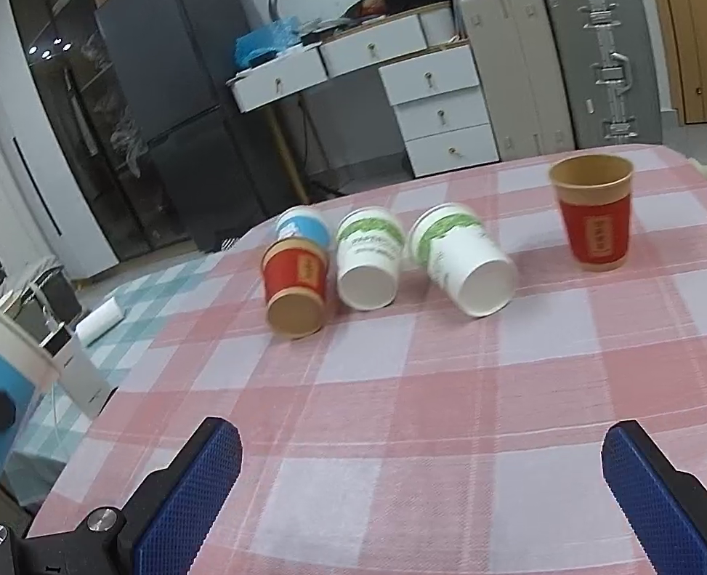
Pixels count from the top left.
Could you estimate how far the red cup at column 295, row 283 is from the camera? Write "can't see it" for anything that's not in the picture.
41.0cm.

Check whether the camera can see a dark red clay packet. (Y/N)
N.

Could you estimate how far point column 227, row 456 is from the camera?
10.1cm.

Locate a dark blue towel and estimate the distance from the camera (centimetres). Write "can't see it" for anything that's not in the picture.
can't see it

